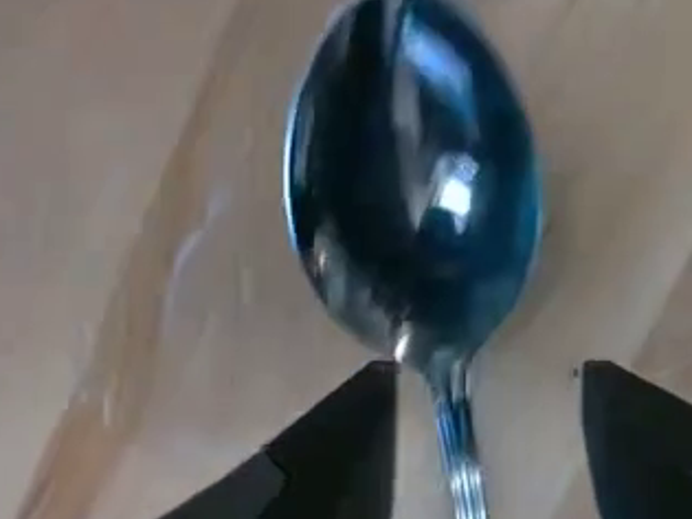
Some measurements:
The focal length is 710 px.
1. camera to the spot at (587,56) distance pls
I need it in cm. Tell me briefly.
11.2 cm or so.
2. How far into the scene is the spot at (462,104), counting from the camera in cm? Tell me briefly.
About 9.8 cm from the camera.
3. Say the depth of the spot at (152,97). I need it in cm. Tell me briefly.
Roughly 11.2 cm.
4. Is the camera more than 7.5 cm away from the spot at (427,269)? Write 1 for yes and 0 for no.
1
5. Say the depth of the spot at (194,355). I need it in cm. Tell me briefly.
11.9 cm or so.
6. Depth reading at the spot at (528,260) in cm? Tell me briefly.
Looks like 10.4 cm.
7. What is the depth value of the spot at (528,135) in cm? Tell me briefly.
About 10.3 cm from the camera.
